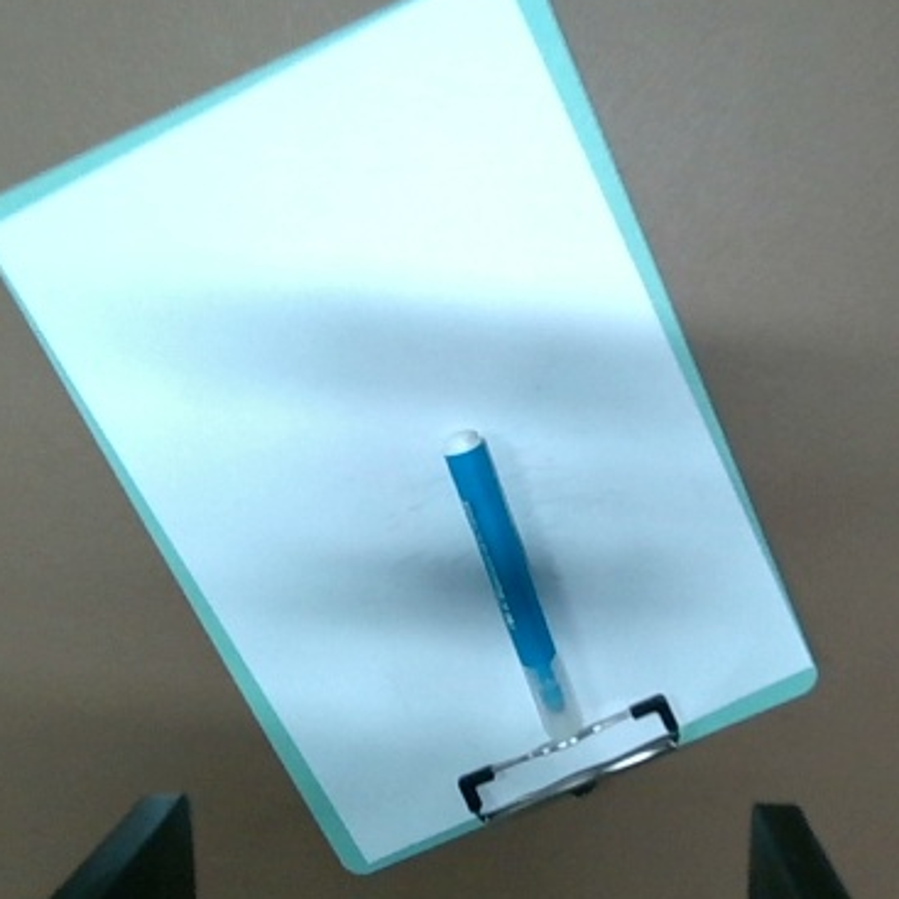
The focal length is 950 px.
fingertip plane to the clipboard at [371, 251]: 204 millimetres
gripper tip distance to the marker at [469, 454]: 207 millimetres
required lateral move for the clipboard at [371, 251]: left
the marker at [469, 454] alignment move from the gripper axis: 15 millimetres to the left, 47 millimetres up
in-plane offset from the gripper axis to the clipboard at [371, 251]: 51 millimetres to the left, 123 millimetres up
